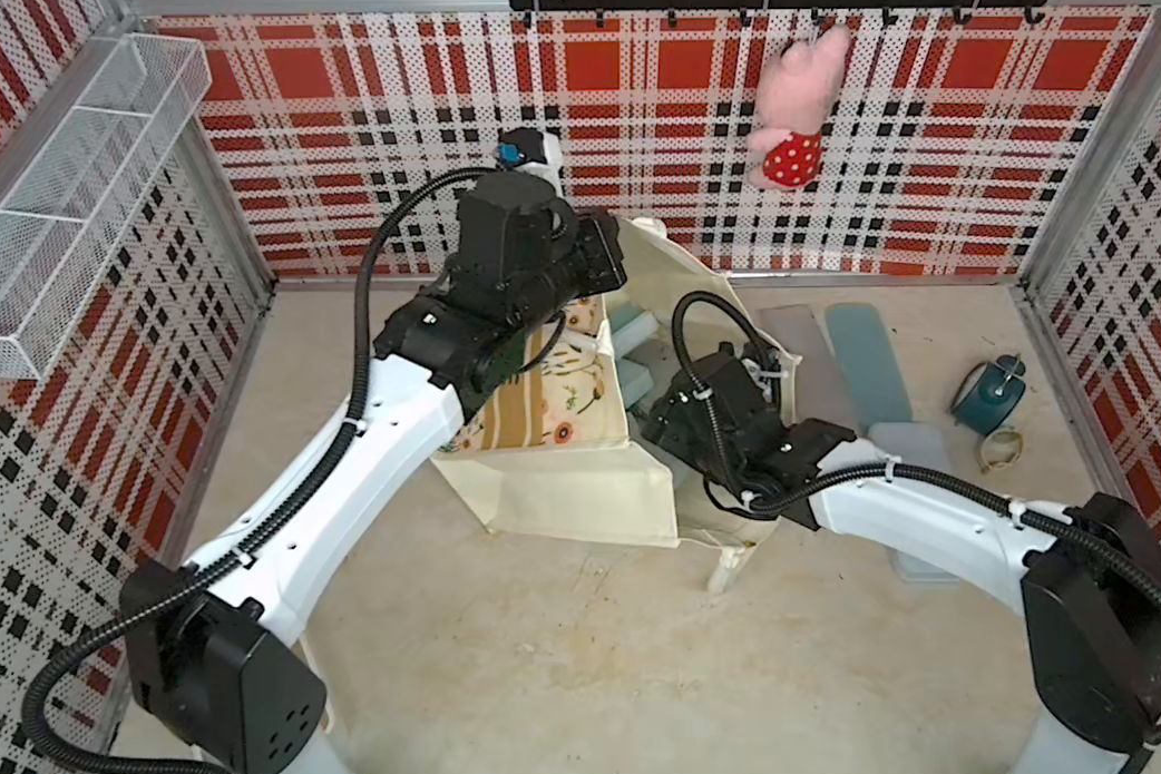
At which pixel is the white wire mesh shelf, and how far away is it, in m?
(10, 312), 0.695 m
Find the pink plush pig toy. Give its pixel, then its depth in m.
(799, 86), 0.936 m
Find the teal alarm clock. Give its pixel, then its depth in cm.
(993, 393), 99.5 cm
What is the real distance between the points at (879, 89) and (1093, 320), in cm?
45.0
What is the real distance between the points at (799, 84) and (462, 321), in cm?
56.0
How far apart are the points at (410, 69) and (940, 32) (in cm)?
64.9
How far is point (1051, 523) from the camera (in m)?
0.501
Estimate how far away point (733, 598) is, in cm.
91.2
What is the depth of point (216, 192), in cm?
110.7
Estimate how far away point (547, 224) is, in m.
0.576
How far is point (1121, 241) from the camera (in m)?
1.078
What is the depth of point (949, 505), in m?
0.545
